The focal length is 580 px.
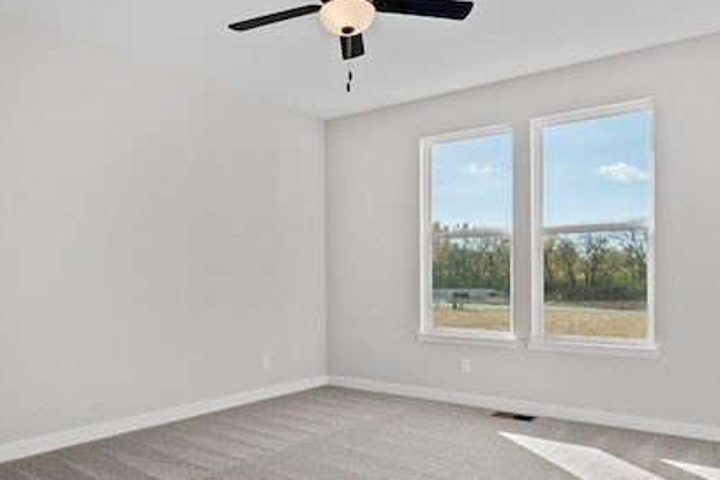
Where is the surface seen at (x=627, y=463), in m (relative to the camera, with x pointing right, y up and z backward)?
(1.60, -1.34, -3.42)

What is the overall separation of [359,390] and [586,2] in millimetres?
3735

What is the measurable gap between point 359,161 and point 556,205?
6.63 feet

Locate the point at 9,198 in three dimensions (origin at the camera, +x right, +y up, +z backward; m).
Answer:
(-2.18, 0.25, -3.58)

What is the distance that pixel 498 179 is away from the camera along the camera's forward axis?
200 inches

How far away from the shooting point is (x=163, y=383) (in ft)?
14.3

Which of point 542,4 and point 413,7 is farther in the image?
point 542,4

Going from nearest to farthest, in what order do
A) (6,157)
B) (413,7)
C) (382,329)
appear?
(413,7)
(6,157)
(382,329)

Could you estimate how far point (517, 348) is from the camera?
4.77 meters

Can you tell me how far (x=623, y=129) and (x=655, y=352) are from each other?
5.44 ft

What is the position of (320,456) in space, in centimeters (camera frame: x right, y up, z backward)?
(-25, -135, -353)

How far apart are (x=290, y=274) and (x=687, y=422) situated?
11.4ft

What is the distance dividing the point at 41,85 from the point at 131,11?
80 cm

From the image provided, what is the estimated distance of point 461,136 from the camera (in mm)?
5281

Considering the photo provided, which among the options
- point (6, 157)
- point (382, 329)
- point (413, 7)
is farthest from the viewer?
point (382, 329)

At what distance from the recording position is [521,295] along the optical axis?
4.79m

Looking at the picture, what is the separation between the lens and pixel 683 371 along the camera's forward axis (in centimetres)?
402

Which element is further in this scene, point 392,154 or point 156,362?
point 392,154

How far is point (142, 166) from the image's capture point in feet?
14.3

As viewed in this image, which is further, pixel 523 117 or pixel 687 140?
pixel 523 117

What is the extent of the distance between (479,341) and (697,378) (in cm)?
162

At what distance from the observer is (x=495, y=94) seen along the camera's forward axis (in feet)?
16.5

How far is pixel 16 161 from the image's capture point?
363 cm
